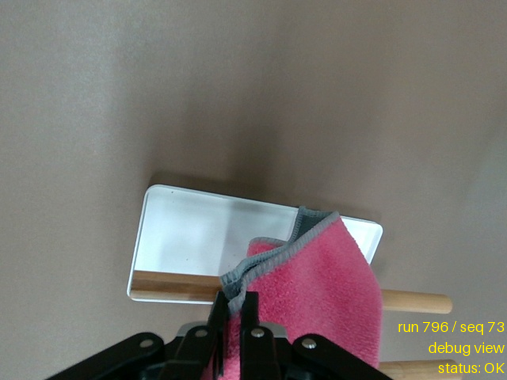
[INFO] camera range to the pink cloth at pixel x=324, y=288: 18.7 cm
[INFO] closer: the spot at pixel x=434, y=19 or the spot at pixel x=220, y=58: the spot at pixel x=220, y=58
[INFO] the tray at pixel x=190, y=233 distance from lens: 26.7 cm
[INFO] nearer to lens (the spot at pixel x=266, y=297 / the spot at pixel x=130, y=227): the spot at pixel x=266, y=297
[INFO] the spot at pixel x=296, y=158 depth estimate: 27.7 cm
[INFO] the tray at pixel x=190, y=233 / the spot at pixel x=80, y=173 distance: 9.8 cm
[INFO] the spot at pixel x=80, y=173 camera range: 22.9 cm
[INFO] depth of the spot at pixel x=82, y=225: 24.1 cm
